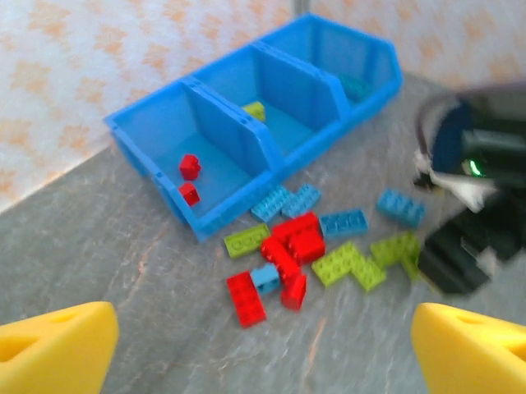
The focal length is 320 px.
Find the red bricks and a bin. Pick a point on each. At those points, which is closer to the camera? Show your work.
Red bricks: at (292, 246), depth ≈ 42.5 cm
Bin: at (230, 123), depth ≈ 48.6 cm
Depths: 42.5 < 48.6
Closer to the camera: red bricks
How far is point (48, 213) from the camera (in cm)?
54.1
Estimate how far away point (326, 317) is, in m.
0.395
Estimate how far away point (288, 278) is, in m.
0.396
